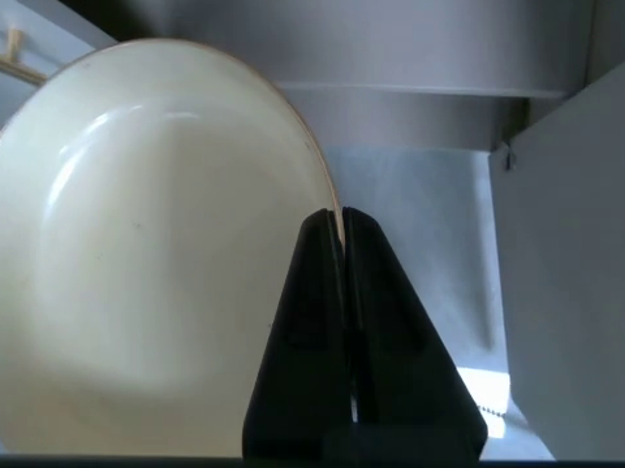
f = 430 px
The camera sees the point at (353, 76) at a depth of 16 in.
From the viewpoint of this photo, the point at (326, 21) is 16 in away.
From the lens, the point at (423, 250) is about 32 in away.
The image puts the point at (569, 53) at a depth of 15 in.
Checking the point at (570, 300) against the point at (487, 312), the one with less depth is the point at (570, 300).
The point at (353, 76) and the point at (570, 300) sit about 11 in from each other.
